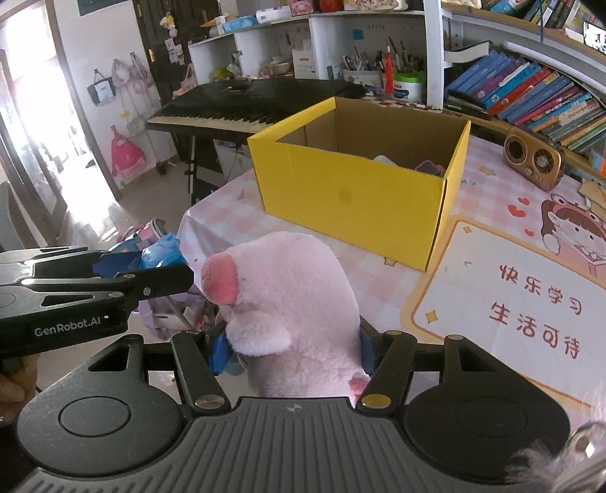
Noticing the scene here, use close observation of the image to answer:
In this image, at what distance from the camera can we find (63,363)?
104.4 cm

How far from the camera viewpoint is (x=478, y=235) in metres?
0.316

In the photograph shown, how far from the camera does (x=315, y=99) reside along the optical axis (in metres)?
0.692

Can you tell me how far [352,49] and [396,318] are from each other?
99.6 centimetres

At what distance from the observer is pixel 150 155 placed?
227.0 centimetres

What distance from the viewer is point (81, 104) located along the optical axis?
5.240 feet

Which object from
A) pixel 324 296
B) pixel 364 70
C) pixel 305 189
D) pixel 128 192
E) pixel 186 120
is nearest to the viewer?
pixel 324 296

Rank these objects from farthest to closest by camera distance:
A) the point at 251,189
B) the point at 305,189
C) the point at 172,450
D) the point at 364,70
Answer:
the point at 364,70
the point at 251,189
the point at 305,189
the point at 172,450

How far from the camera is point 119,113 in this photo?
186.9 cm

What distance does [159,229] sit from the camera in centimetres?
97.0

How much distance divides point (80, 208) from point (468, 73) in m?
3.186

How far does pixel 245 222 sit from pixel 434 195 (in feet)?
0.848

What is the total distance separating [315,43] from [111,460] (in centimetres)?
100.5

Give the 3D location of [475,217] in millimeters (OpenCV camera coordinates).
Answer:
(261, -50, 342)

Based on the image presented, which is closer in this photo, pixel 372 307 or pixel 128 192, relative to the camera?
pixel 372 307

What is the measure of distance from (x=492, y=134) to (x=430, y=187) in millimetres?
550

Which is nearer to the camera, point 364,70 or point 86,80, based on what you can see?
point 364,70

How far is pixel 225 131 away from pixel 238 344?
743 millimetres

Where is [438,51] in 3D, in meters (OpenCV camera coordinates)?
(0.342, -0.469, 0.473)

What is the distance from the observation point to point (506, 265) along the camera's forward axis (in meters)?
0.274

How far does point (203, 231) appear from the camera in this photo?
0.427 meters

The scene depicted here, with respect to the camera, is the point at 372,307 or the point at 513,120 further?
the point at 513,120

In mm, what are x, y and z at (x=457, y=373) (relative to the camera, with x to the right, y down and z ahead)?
(44, 32, 61)
